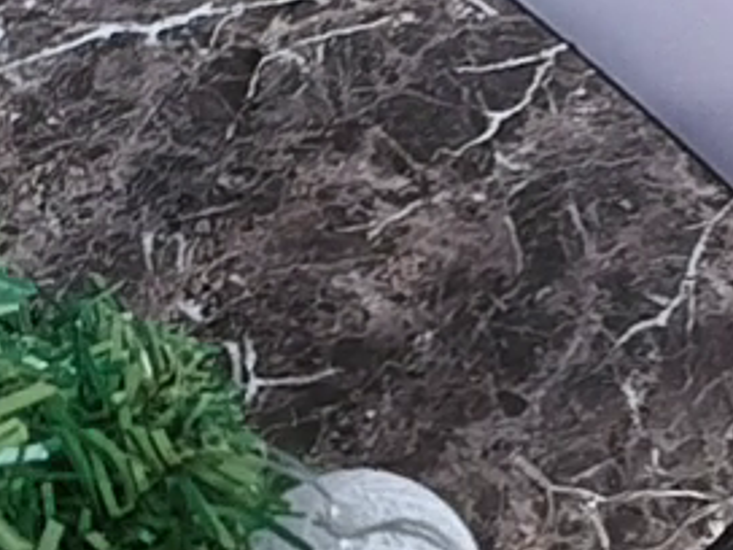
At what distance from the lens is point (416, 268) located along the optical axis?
19.94 inches

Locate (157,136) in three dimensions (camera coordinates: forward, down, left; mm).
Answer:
(506, -78, 117)

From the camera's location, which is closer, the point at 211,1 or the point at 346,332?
the point at 346,332

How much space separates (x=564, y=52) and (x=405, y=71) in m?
0.148

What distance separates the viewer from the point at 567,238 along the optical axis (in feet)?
1.834

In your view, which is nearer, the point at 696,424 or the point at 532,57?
the point at 696,424

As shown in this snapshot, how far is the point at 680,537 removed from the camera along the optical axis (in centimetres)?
45.3

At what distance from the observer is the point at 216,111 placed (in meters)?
0.531

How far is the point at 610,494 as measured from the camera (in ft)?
1.497

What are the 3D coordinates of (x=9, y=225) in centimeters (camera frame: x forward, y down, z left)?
(44.1, -2.6, 17.9)

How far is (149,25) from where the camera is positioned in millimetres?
559

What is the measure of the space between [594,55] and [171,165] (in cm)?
42.2

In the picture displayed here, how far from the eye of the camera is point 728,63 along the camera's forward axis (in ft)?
2.228

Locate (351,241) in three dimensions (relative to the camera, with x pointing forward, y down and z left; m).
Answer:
(0.504, -0.018, 0.008)

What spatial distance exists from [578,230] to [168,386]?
0.450m

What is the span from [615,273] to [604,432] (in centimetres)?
11.7

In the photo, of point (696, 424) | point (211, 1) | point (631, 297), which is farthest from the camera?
point (211, 1)

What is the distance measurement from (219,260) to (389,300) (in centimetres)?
9.1

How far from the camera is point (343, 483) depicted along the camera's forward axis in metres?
0.173

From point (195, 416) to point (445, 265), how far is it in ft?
1.218

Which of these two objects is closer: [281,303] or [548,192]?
[281,303]

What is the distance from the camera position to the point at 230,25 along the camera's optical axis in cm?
58.2

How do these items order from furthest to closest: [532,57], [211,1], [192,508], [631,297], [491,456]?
[532,57] > [211,1] > [631,297] > [491,456] > [192,508]
